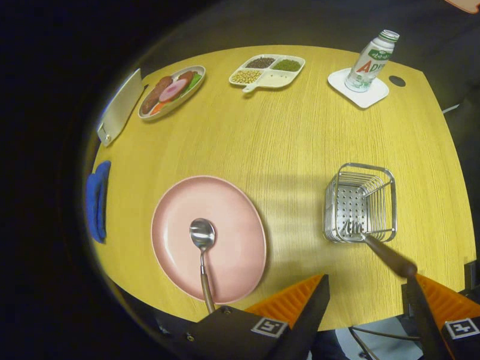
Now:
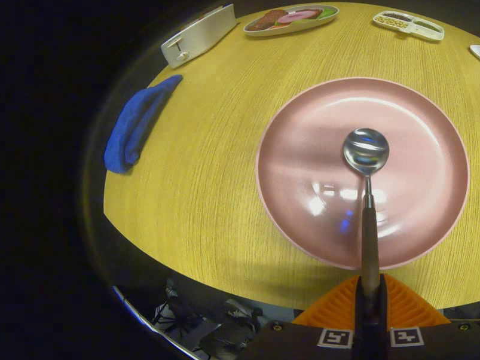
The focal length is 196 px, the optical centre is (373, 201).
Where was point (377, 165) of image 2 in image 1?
[207, 245]
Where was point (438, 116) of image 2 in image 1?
[241, 196]
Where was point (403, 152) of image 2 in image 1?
[224, 231]
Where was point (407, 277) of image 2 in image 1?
hidden
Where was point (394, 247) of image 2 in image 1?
[231, 297]
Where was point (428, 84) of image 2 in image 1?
[254, 153]
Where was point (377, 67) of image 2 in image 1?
[214, 149]
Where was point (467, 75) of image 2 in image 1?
[305, 122]
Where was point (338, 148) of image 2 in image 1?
[189, 235]
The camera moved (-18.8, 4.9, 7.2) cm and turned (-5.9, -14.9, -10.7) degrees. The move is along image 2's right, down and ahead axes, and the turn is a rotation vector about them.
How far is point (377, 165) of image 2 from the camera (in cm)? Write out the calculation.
Same point in image 1: (207, 245)
Lens distortion: too large to triangulate
Estimated depth ≈ 18.1 cm
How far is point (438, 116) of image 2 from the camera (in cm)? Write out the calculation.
Same point in image 1: (241, 196)
Lens distortion: too large to triangulate
Estimated depth ≈ 19.7 cm
